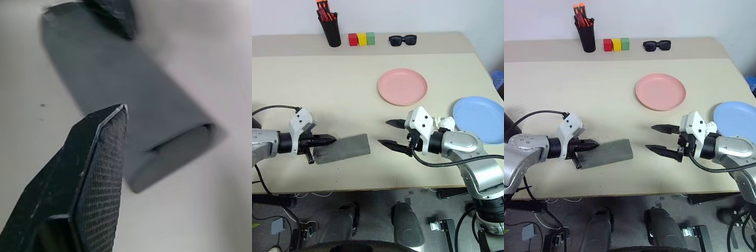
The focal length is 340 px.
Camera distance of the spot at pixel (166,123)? around 7.3 in
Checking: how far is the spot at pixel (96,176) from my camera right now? around 2.8 in
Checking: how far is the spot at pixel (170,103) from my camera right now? around 7.7 in
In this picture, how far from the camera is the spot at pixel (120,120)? around 3.7 in
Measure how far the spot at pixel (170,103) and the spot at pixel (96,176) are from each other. around 5.1 in
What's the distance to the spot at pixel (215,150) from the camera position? around 8.1 in
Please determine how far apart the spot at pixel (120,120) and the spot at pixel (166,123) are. around 3.7 in
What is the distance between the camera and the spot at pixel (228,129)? around 8.4 in
